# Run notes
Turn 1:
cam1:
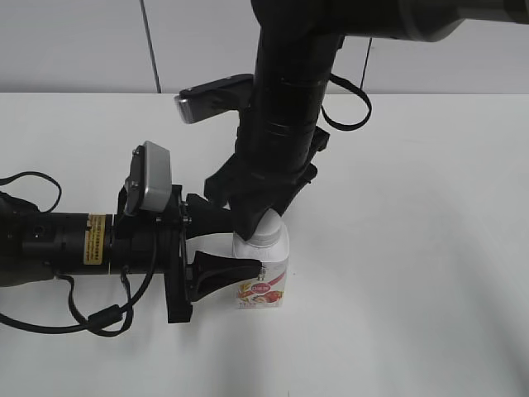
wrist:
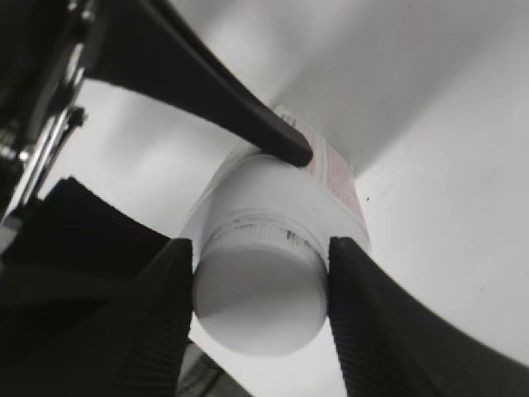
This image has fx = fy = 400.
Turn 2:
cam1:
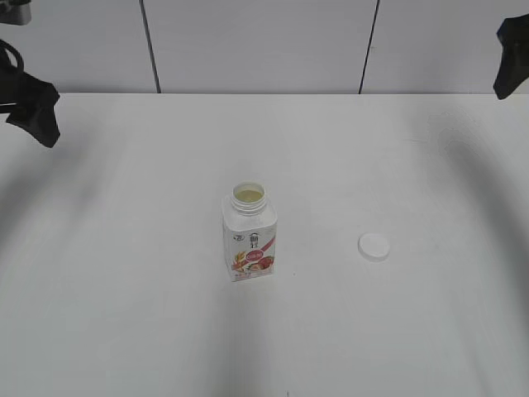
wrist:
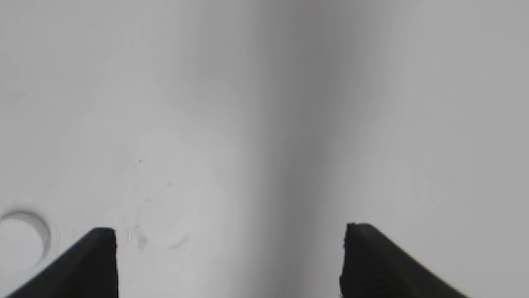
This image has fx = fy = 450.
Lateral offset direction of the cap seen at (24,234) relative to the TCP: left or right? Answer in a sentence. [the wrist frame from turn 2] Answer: With the gripper as reference, the cap seen at (24,234) sits to the left.
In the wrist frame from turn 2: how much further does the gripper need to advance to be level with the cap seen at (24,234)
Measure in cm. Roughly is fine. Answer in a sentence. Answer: The approach depth from the fingertips to the cap seen at (24,234) is about 17 cm.
